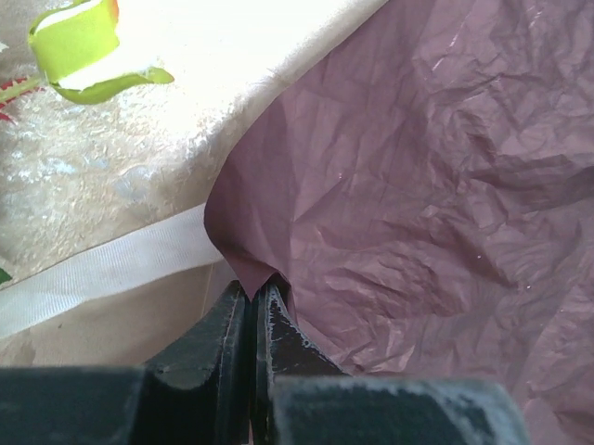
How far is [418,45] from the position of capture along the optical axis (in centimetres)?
19.3

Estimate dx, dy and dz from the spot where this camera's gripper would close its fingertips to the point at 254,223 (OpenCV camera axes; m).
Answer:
(-0.003, -0.024, 0.029)

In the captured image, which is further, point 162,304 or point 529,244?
point 529,244

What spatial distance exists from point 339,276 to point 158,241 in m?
0.094

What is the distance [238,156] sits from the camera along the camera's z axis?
16.9 centimetres

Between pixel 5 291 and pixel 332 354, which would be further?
pixel 332 354

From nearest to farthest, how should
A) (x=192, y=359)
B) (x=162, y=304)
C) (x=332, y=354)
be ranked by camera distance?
1. (x=192, y=359)
2. (x=162, y=304)
3. (x=332, y=354)

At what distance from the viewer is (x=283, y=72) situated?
17.3 cm

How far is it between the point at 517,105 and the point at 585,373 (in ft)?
0.633

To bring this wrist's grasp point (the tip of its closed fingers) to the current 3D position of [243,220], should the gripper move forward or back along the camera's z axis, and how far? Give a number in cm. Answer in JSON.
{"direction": "forward", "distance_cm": 2.5}

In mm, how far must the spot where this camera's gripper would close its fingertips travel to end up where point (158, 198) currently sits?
58

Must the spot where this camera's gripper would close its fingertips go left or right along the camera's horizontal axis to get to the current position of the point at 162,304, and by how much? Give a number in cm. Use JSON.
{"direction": "left", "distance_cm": 4.7}

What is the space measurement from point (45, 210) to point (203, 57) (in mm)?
86

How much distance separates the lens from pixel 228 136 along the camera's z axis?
171 mm

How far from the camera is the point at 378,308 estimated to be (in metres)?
0.223

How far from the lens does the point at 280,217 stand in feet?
0.614

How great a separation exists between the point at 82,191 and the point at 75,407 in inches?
5.56

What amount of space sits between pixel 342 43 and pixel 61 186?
0.132 meters

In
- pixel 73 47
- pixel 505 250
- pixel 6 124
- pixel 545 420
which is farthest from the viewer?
pixel 545 420

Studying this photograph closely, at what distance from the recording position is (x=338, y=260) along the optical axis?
8.27 inches

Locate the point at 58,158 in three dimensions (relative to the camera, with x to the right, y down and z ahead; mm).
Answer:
(-89, -24, 144)

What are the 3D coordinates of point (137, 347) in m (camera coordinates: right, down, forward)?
(-0.075, 0.059, 0.184)

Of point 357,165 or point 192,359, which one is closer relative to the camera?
point 192,359

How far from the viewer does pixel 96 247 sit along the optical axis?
0.526 ft

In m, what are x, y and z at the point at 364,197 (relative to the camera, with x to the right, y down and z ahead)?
(0.034, -0.012, 0.206)

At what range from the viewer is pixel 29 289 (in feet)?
0.504

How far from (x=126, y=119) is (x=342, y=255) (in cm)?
12.2
